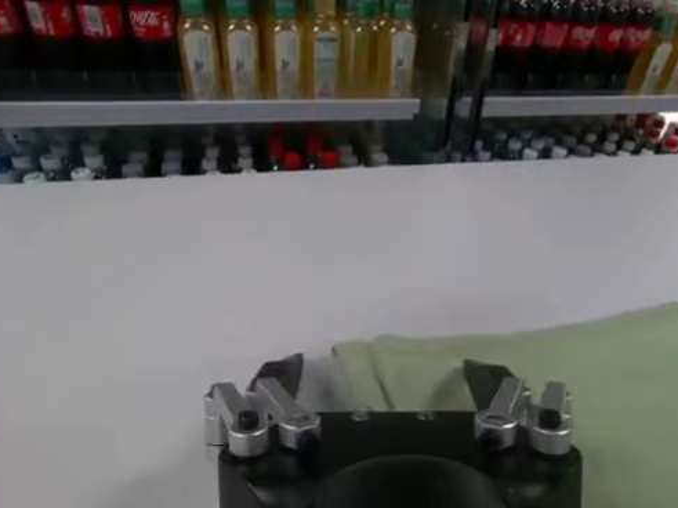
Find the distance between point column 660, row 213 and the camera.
Its depth is about 40.0 cm.

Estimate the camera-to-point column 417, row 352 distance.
Close to 24.1 cm.

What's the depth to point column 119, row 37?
Its depth is about 72.7 cm.

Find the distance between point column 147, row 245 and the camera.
Estimated at 31.3 cm.

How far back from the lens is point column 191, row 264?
29.8 cm, roughly.

